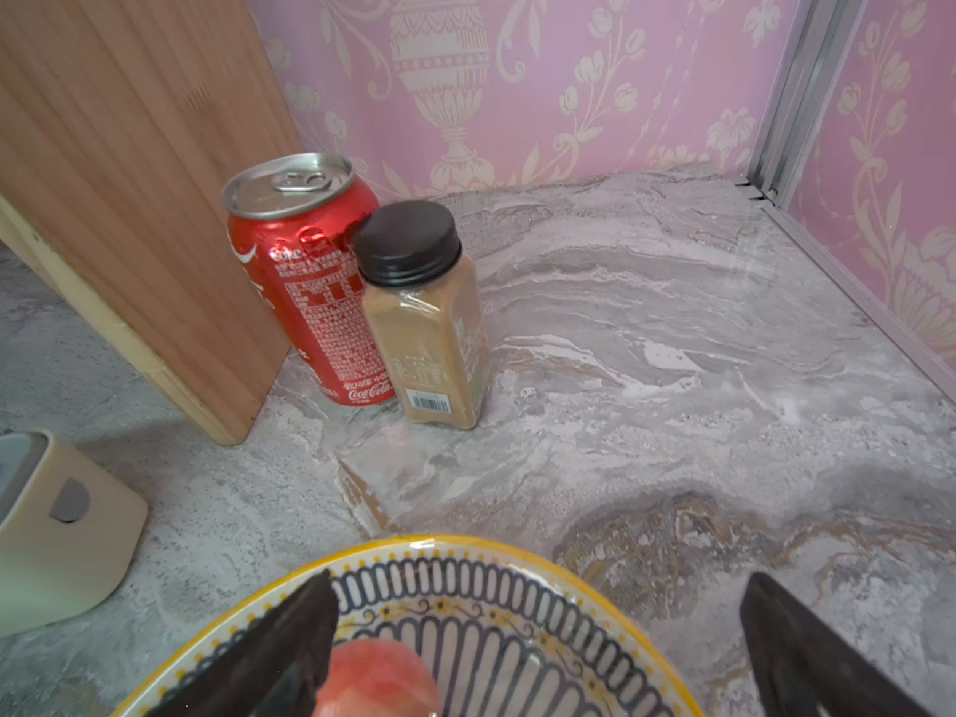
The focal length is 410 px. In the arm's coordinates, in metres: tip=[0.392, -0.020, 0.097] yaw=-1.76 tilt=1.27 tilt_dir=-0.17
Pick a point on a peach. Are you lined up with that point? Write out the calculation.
Peach: pixel (383, 683)
Going straight down, the gripper lands at: (547, 675)
Error right in the picture ≈ -0.044 m
Error up in the picture ≈ -0.008 m
Picture right, in the arm's axes = (cos(yaw), sin(yaw)) = (cos(-1.76), sin(-1.76)) = (-0.188, -0.982)
Picture up, in the arm's axes = (-sin(yaw), cos(yaw)) = (0.982, -0.188)
Move = error right · picture right + error up · picture up = -0.044 · (-0.188, -0.982) + (-0.008) · (0.982, -0.188) = (0.000, 0.045) m
Target = tip + move = (0.392, -0.020) + (0.000, 0.045) = (0.392, 0.025) m
Distance to move = √(0.000² + 0.045²) = 0.045 m
Lined up (within 0.02 m)? 0.045 ≥ 0.02, so no
